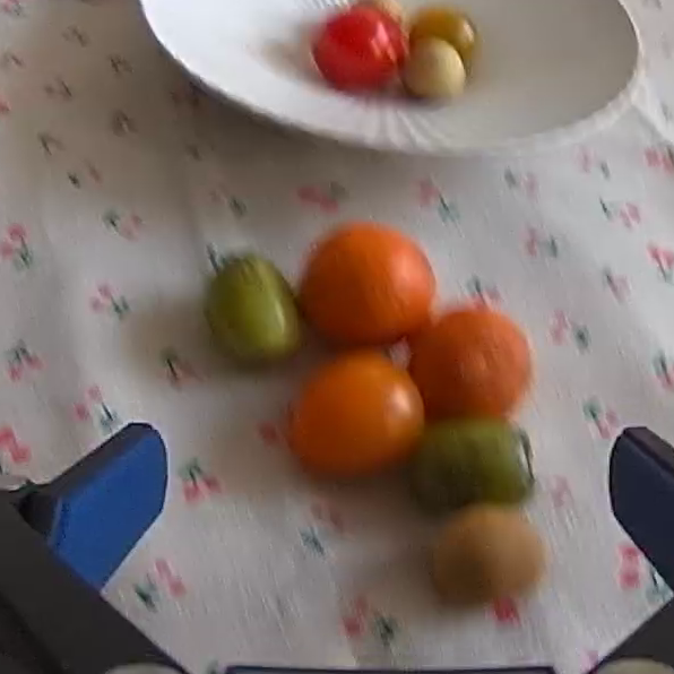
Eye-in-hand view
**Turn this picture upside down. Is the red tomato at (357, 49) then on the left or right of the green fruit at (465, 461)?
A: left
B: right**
B

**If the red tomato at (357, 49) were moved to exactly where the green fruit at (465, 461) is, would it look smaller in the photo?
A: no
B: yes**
A

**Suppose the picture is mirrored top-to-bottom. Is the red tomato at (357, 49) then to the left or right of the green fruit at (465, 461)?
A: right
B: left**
B

